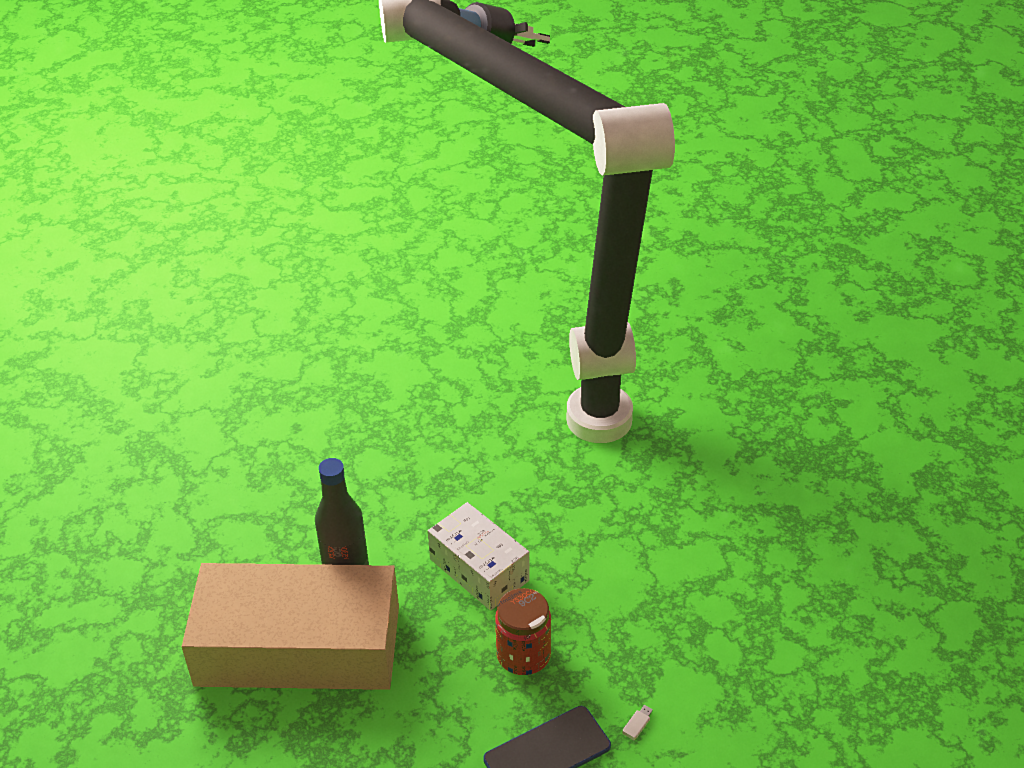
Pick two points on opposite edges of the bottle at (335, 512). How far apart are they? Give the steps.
Actual size ≈ 5.6 cm
Edges: (315, 515), (360, 509)
Size in the image = √((360 - 315)² + (515 - 509)²) = 45 px
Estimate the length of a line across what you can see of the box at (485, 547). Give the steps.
Actual size ≈ 9.1 cm
Edges: (456, 581), (501, 529)
Size in the image = √((501 - 456)² + (581 - 529)²) = 69 px
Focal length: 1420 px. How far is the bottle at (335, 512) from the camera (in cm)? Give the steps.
Depth = focal length × actual size / size in the image = 1420 × 5.6 / 45 = 176.7 cm
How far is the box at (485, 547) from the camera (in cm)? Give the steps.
Depth = focal length × actual size / size in the image = 1420 × 9.1 / 69 = 187.3 cm
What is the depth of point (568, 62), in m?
2.79
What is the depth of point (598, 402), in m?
2.02
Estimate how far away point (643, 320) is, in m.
2.24
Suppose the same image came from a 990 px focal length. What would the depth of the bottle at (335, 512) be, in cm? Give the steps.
Depth = focal length × actual size / size in the image = 990 × 5.6 / 45 = 123.2 cm
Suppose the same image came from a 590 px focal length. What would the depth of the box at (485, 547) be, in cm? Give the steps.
Depth = focal length × actual size / size in the image = 590 × 9.1 / 69 = 77.8 cm
